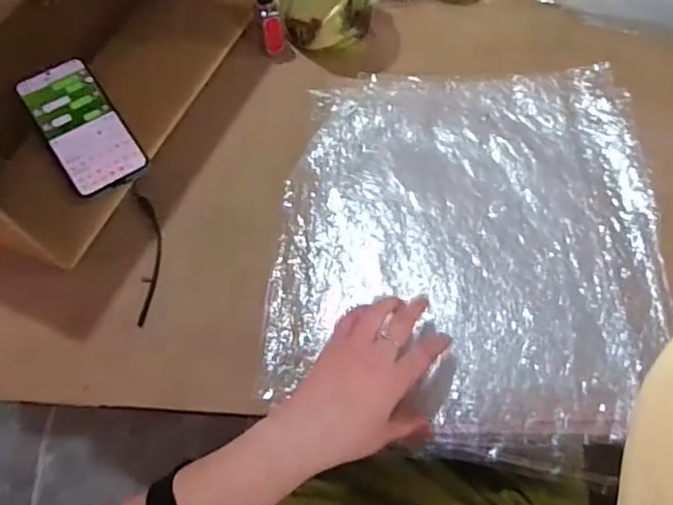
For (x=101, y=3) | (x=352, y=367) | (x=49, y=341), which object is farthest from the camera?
(x=101, y=3)

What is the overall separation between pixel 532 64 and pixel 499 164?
0.180 metres

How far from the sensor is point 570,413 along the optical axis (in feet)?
1.652

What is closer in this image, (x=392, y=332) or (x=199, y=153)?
(x=392, y=332)

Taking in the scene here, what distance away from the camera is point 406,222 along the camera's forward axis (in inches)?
23.16

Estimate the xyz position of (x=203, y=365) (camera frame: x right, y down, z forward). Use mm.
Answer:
(-127, 109, 561)

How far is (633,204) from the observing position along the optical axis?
1.909 ft

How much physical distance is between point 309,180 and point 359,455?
29.4cm

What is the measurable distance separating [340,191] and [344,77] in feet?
0.512

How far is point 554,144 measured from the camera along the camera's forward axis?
0.614m

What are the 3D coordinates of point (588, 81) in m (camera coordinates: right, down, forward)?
(0.299, -0.203, 0.640)

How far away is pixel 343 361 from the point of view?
446 millimetres

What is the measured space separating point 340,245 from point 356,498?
265mm

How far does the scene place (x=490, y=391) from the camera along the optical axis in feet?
1.689

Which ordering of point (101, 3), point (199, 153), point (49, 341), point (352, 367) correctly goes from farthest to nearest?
point (101, 3) > point (199, 153) > point (49, 341) > point (352, 367)

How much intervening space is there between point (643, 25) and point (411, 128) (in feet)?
1.138

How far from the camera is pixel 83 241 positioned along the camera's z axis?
1.923 ft

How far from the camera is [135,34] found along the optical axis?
68.2cm

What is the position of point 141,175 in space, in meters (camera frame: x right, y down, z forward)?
(-0.204, -0.081, 0.611)

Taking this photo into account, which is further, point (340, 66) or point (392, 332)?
point (340, 66)

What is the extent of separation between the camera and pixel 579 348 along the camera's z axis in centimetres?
52.7

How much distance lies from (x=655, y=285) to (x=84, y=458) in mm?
1177
